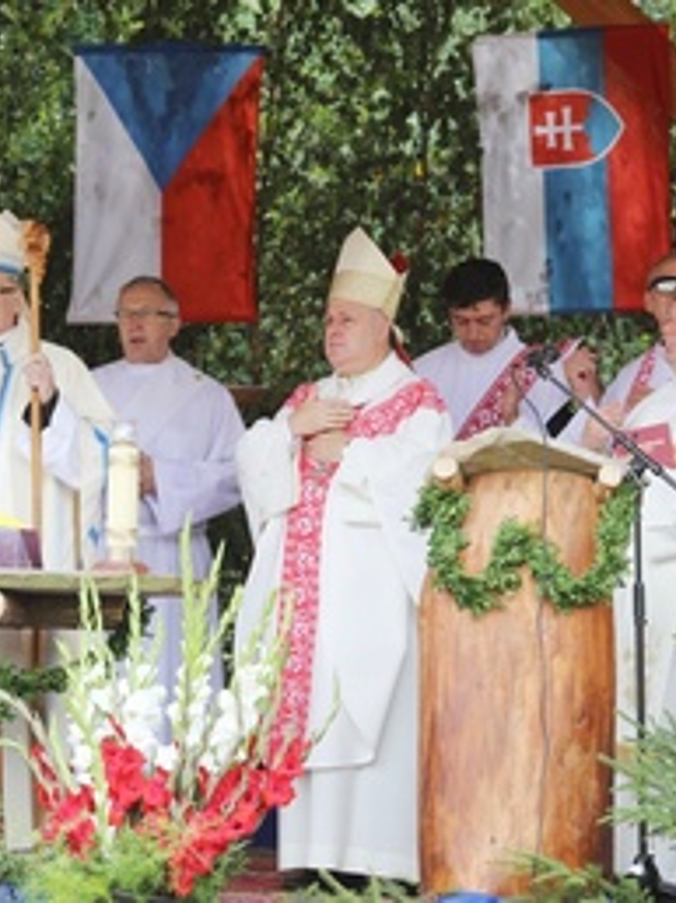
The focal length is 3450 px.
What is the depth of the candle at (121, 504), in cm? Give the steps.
Edge pixels: (126, 423), (120, 566)
Actual span ≈ 40.5 cm
Apparent span = √((126 − 120)² + (566 − 423)²) = 143 px
Depth = focal length × actual span ÷ apparent span = 3450 × 40.5 ÷ 143 = 977.1 cm
